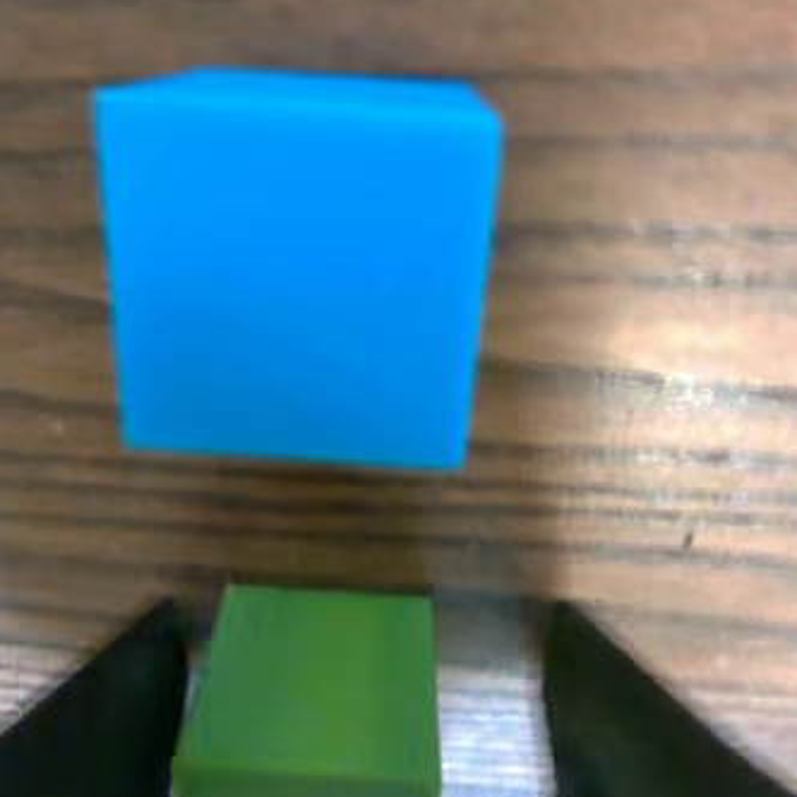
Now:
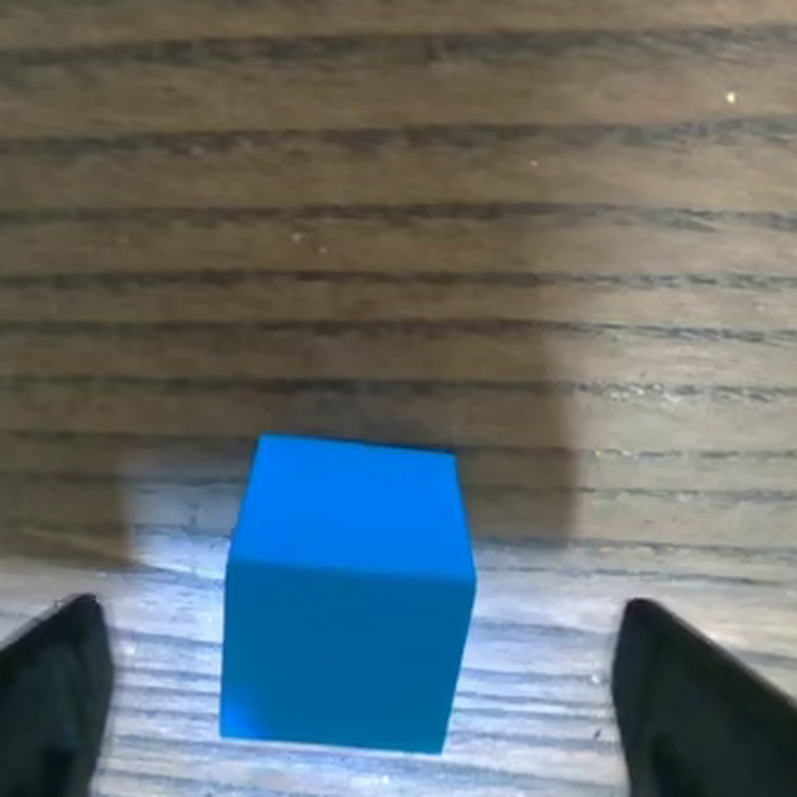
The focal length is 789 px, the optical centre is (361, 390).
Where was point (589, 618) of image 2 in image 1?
[673, 357]
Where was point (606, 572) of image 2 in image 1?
[693, 279]
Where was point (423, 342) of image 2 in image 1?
out of view
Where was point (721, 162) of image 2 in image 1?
out of view
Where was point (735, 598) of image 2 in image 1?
out of view
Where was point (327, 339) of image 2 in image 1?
out of view
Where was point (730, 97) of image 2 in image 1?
out of view
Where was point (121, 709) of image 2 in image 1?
on the gripper
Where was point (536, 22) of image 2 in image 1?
out of view
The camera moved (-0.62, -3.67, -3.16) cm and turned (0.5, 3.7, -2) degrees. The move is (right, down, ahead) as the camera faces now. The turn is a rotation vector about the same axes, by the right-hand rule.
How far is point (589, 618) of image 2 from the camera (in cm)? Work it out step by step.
Same point in image 1: (673, 357)
Lens distortion: small
With the camera's turn undone = (673, 357) rotated by (-0.5, -3.7, 2) degrees = (616, 374)
Shift in y = 374 - 618 = -244 px
Pixels from centre = 374 - 390 = -16 px
Depth = (focal length · move down - pixels from centre · move ahead) / shift = (789 · (-3.67) - (-16) · (-3.16)) / (-244) = (-2895.63 - 50.56) / (-244) = -2946.19 / (-244) = 12.1 cm
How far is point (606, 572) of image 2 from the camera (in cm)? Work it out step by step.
Same point in image 1: (693, 279)
Lens distortion: small
With the camera's turn undone = (693, 279) rotated by (-0.5, -3.7, 2) degrees = (638, 299)
Shift in y = 299 - 572 = -273 px
Pixels from centre = 299 - 390 = -91 px
Depth = (focal length · move down - pixels from centre · move ahead) / shift = (789 · (-3.67) - (-91) · (-3.16)) / (-273) = (-2895.63 - 287.56) / (-273) = -3183.19 / (-273) = 11.7 cm
